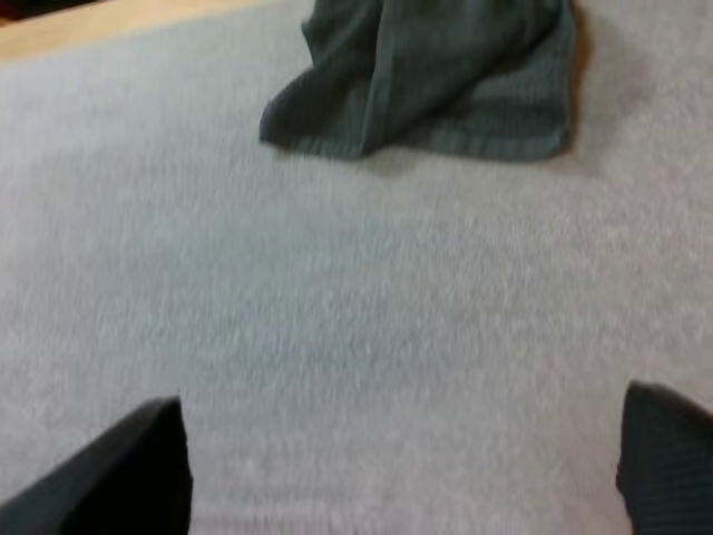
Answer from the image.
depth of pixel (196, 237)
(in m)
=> 0.526 m
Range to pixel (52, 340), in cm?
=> 52.3 cm
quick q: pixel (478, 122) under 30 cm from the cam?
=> No
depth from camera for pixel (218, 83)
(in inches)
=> 23.4 in
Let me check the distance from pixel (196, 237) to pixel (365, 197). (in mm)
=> 138 mm
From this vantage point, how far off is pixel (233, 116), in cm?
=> 57.0 cm
